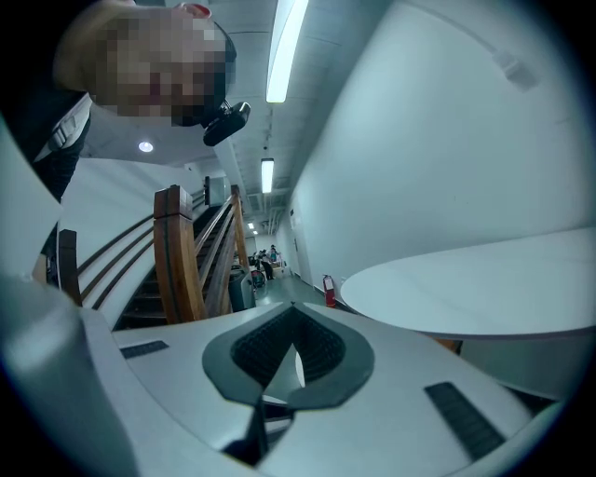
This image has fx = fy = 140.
**So how far away from us is the spot at column 303, row 265 in this picture?
A. 3.08m B. 4.75m**
A. 3.08m

**closest to cam between the spot at column 325, row 226 and the spot at column 209, row 209?
A. the spot at column 325, row 226 B. the spot at column 209, row 209**
A. the spot at column 325, row 226

**Find the depth of the spot at column 284, row 192.
A. 17.76m B. 10.05m C. 3.22m D. 5.69m**
C. 3.22m

